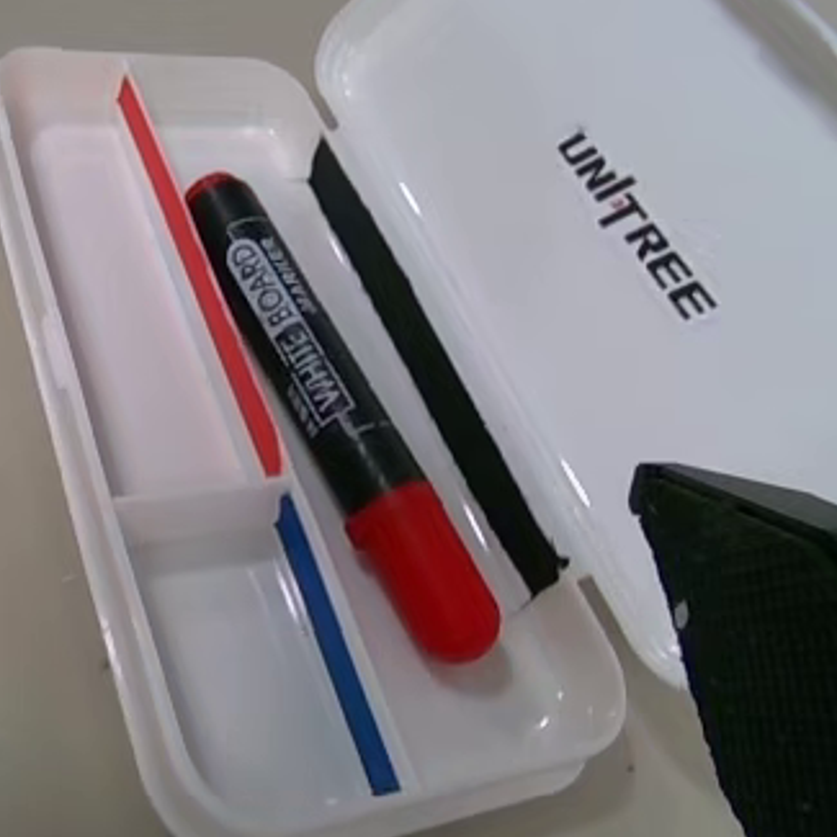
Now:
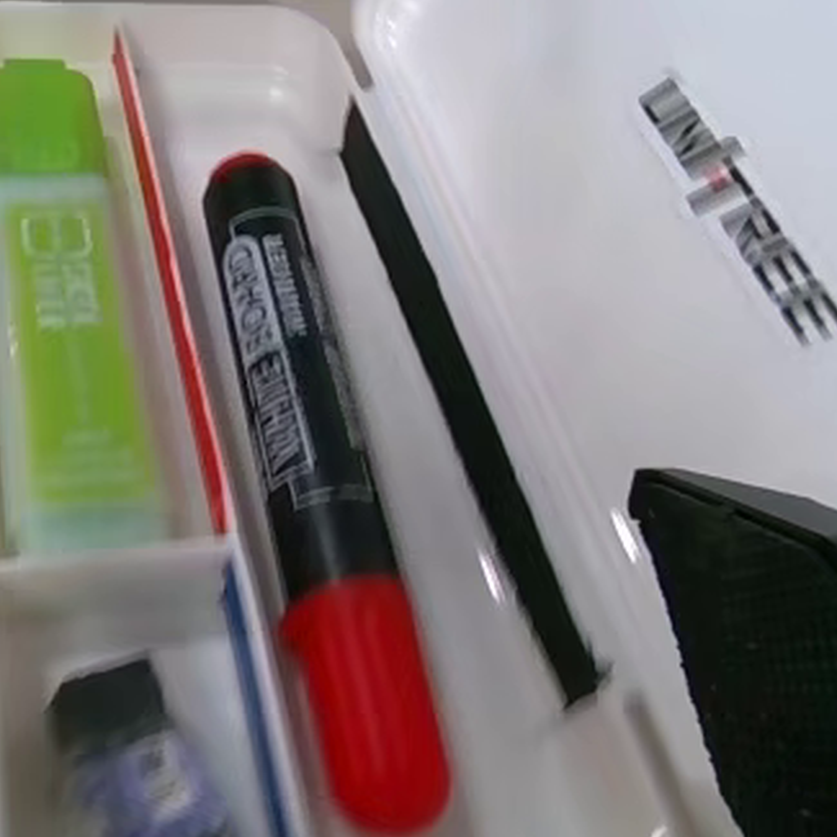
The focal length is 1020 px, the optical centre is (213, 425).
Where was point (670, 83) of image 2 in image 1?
[581, 135]
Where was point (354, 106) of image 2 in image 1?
[323, 143]
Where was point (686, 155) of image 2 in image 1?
[595, 188]
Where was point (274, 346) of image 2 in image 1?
[296, 321]
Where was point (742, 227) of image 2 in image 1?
[640, 241]
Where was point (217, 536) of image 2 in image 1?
[273, 474]
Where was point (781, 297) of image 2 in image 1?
[670, 277]
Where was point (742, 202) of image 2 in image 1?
[640, 223]
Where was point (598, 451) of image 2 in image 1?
[542, 409]
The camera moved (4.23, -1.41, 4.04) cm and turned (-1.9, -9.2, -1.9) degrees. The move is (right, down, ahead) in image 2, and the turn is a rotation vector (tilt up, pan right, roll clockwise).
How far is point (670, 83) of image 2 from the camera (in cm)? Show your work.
Same point in image 1: (581, 135)
Lens distortion: small
Corrected for the turn = (581, 135) rotated by (1.9, 9.2, 1.9) degrees = (796, 90)
Disparity in x = 796 - 670 = 126 px
Pixels from centre = 796 - 213 = 583 px
Depth = (focal length * move right - pixels from centre * move ahead) / disparity = (1020 * 4.23 - 583 * 4.04) / 126 = (4314.6 - 2355.32) / 126 = 1959.28 / 126 = 15.5 cm
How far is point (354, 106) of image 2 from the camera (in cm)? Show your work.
Same point in image 1: (323, 143)
Lens distortion: small
Corrected for the turn = (323, 143) rotated by (1.9, 9.2, 1.9) degrees = (505, 103)
Disparity in x = 505 - 354 = 151 px
Pixels from centre = 505 - 213 = 292 px
Depth = (focal length * move right - pixels from centre * move ahead) / disparity = (1020 * 4.23 - 292 * 4.04) / 151 = (4314.6 - 1179.68) / 151 = 3134.92 / 151 = 20.8 cm
